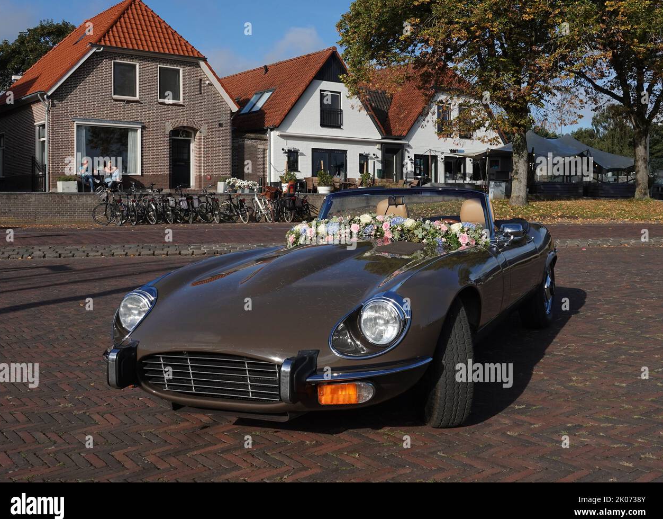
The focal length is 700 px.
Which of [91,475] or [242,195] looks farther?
[242,195]

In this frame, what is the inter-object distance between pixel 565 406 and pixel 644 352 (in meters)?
1.71

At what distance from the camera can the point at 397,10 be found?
26.7 metres

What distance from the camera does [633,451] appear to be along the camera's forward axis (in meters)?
3.58

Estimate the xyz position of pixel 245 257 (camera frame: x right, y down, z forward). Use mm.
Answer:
(-610, -17, 4985)

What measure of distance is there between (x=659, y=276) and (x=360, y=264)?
7.46 metres

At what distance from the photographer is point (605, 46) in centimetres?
2708

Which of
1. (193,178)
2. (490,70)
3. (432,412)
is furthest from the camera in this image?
(193,178)

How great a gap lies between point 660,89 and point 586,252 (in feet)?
71.7

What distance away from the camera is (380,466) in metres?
3.43

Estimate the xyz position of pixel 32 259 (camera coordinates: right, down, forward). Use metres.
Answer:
(-5.46, 0.00, 12.75)

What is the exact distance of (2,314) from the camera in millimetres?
7349

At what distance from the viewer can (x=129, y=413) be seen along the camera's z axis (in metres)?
4.25

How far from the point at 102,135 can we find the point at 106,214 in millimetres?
7642

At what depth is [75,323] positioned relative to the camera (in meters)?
6.94

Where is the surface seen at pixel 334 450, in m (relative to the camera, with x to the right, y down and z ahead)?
(0.02, 0.99, 3.63)

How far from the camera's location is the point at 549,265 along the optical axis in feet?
22.1

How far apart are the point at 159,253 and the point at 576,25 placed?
17088 mm

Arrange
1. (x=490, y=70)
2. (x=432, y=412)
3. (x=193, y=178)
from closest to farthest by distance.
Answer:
1. (x=432, y=412)
2. (x=490, y=70)
3. (x=193, y=178)

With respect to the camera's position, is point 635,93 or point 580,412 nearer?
point 580,412

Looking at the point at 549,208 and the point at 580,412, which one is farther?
the point at 549,208

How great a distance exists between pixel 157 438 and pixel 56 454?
1.71ft
